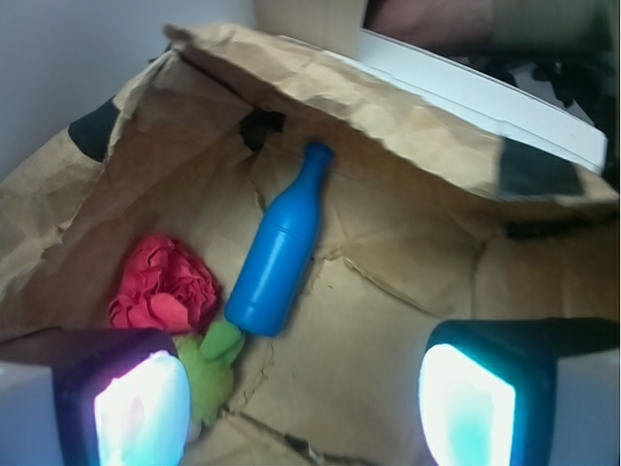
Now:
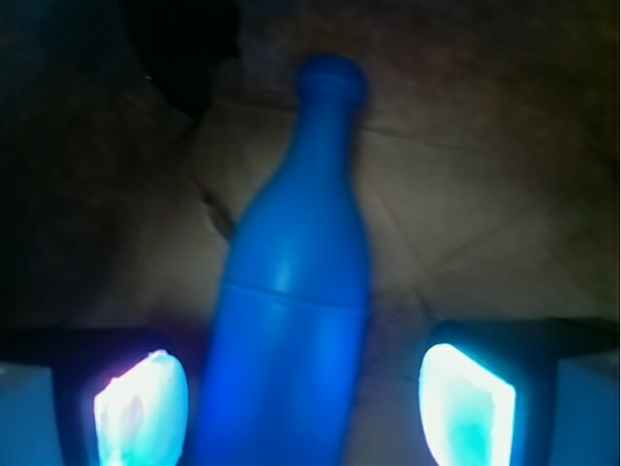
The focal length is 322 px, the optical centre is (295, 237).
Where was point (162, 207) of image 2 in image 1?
[231, 190]
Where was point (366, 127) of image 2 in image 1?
[334, 171]
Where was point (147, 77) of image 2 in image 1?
[239, 131]
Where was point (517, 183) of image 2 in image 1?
[398, 209]
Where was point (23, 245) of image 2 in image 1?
[173, 196]
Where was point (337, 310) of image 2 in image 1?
[302, 241]
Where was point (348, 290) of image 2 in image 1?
[308, 235]
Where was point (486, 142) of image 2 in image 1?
[387, 188]
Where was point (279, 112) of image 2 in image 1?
[295, 157]
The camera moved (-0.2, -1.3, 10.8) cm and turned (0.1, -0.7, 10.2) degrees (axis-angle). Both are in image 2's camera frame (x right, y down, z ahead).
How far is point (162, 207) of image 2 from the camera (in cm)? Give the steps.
In image 1: (231, 190)
Lens distortion: small
Corrected for the turn = (231, 190) rotated by (-0.1, 0.7, -10.2) degrees = (228, 202)
Shift in x = 228 − 162 = 66 px
Pixels from centre = 228 − 295 = -67 px
Depth = (focal length × move right − pixels from centre × move ahead) ÷ shift = (322 × (-0.2) − (-67) × 10.8) ÷ 66 = (-64.4 − (-723.6)) ÷ 66 = 659.2 ÷ 66 = 10.0 cm
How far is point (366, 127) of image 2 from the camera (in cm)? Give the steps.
In image 1: (334, 171)
Lens distortion: small
Corrected for the turn = (334, 171) rotated by (-0.1, 0.7, -10.2) degrees = (326, 165)
Shift in x = 326 − 366 = -40 px
Pixels from centre = 326 − 295 = 31 px
Depth = (focal length × move right − pixels from centre × move ahead) ÷ shift = (322 × (-0.2) − 31 × 10.8) ÷ (-40) = (-64.4 − 334.8) ÷ (-40) = -399.2 ÷ (-40) = 10.0 cm
